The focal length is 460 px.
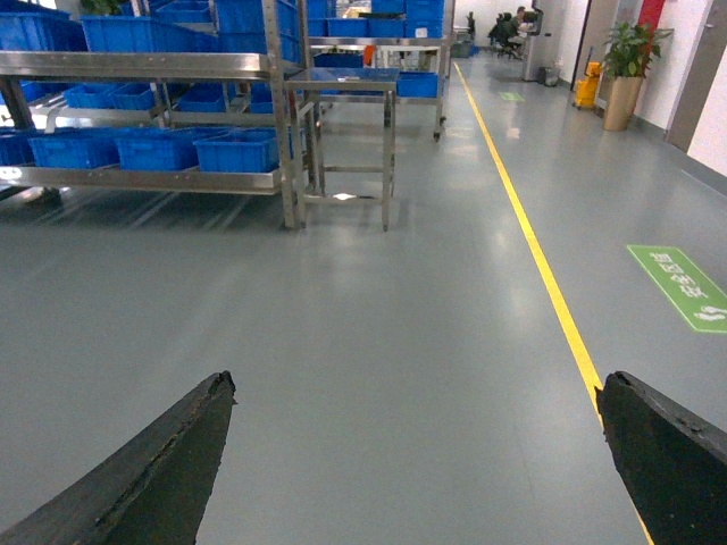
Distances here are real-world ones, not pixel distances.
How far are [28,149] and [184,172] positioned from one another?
90.1 cm

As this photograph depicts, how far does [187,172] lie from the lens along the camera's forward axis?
7.552 ft

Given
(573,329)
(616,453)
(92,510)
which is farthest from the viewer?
(573,329)

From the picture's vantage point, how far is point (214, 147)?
224.1cm

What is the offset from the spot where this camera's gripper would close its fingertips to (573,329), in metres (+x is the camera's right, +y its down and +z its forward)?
(0.774, 0.159, 1.652)

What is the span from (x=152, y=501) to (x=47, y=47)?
8.810ft

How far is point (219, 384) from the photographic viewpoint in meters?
0.092

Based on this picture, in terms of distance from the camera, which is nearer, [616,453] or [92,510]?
[92,510]

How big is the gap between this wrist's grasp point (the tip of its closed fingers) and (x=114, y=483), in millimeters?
58

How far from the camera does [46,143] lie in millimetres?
2299

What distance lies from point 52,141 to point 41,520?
2.818 m

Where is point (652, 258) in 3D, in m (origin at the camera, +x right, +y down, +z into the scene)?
(1.422, -0.124, 2.281)

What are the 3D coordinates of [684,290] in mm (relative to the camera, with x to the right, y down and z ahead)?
(1400, 33, 2017)

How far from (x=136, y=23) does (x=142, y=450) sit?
8.159ft

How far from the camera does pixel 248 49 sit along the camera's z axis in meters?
2.424

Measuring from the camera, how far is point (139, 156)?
7.673ft

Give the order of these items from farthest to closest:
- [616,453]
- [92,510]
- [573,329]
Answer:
1. [573,329]
2. [616,453]
3. [92,510]

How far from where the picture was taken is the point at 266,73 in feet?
6.871

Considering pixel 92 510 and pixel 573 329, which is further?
pixel 573 329

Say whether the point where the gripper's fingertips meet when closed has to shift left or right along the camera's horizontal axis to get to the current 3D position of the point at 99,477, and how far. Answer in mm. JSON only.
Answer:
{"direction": "left", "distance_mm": 49}

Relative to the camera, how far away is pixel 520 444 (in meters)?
1.293

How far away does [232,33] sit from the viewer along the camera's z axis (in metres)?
2.401

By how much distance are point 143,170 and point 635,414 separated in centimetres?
262.2

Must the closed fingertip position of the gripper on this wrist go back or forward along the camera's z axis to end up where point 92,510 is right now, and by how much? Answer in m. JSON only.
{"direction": "back", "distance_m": 0.040}

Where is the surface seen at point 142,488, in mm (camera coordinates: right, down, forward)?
(-33, 30, 66)
